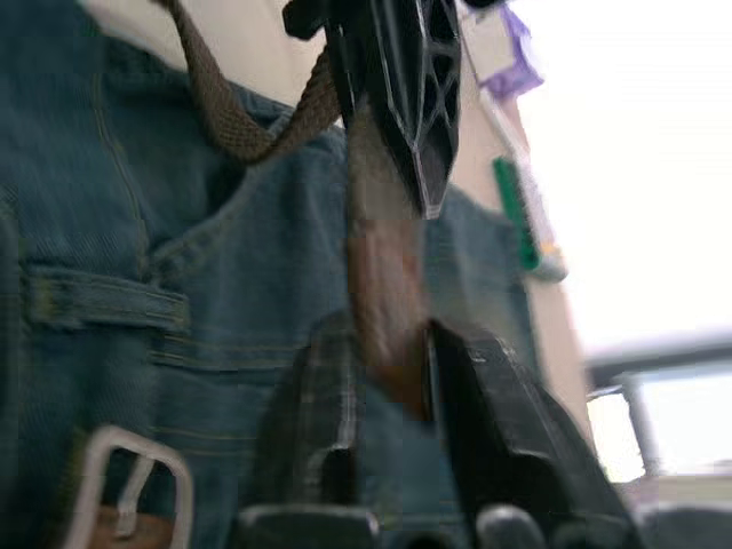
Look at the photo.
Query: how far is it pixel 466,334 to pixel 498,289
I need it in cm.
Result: It comes to 39.6 cm.
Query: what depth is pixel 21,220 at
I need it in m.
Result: About 0.130 m.
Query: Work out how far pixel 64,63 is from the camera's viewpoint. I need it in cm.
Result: Its depth is about 15.6 cm.
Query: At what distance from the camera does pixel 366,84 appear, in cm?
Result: I'd say 11.8 cm.
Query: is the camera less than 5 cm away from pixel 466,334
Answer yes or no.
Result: no
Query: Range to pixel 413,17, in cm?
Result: 11.5 cm or so.
